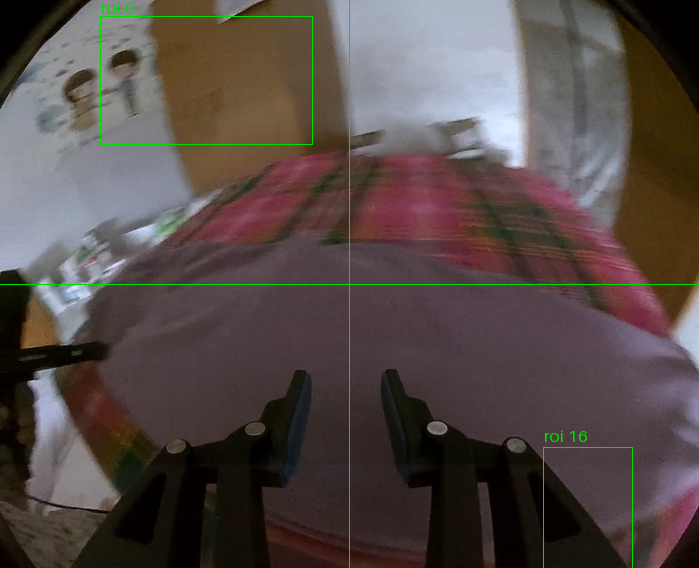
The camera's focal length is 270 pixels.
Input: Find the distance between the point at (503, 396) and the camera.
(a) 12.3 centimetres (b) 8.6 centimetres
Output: a
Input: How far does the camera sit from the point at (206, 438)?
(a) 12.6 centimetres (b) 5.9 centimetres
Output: a
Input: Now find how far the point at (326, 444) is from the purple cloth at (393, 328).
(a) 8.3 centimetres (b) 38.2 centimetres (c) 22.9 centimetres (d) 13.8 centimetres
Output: a
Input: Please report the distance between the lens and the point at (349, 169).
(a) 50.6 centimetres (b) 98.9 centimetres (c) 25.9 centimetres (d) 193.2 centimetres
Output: a
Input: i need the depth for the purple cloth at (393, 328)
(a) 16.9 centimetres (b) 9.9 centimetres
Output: a
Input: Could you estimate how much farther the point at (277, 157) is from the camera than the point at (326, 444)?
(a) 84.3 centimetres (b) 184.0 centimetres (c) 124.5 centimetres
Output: a
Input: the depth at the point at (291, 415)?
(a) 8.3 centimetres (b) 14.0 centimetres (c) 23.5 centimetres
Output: a
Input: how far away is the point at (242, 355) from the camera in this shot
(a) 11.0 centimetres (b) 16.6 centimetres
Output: b
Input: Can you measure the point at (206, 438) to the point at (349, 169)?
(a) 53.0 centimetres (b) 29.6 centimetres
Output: a
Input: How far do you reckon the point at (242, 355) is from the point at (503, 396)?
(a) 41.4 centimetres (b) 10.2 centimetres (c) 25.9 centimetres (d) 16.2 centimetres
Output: d
